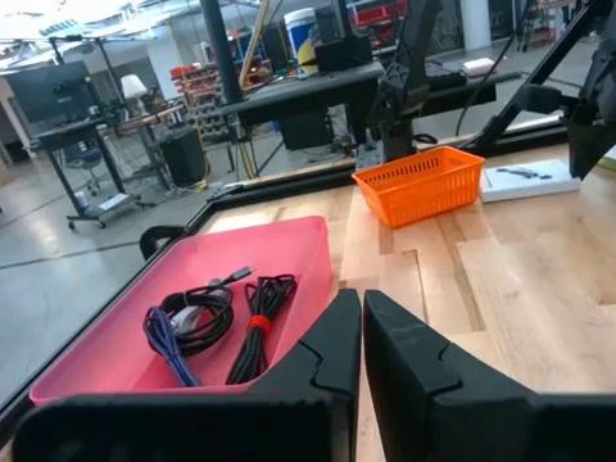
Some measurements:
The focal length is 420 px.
Question: what is distance of pixel (216, 426) to the camera
Measure in millimeters.
Answer: approx. 35 millimetres

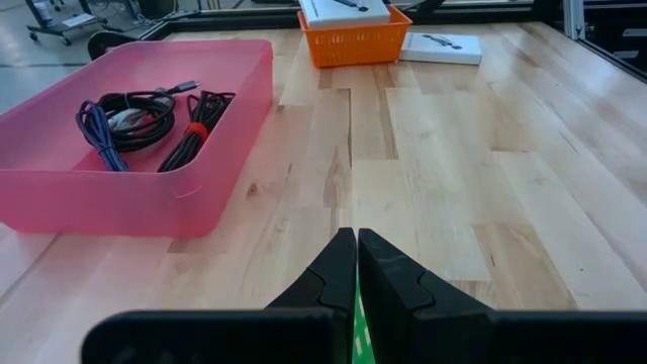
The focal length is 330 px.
Question: what is distance of pixel (511, 323) to the camera
Measure in millimeters.
Answer: approx. 35 millimetres

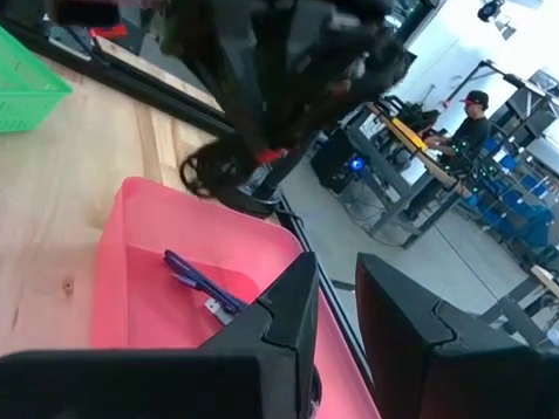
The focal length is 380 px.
Question: what is distance of pixel (428, 173) to the camera
Measure in millimeters.
Answer: approx. 3208 millimetres

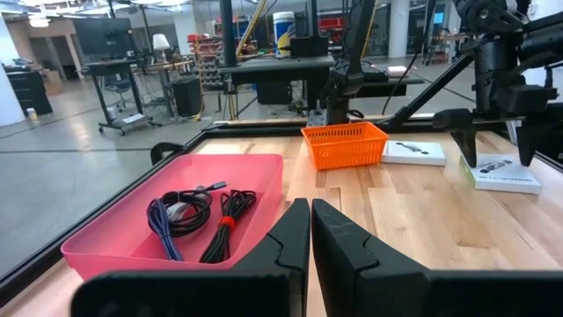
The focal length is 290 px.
Question: what is distance of pixel (350, 267) to the camera
Measure in millimeters.
Answer: approx. 62 millimetres

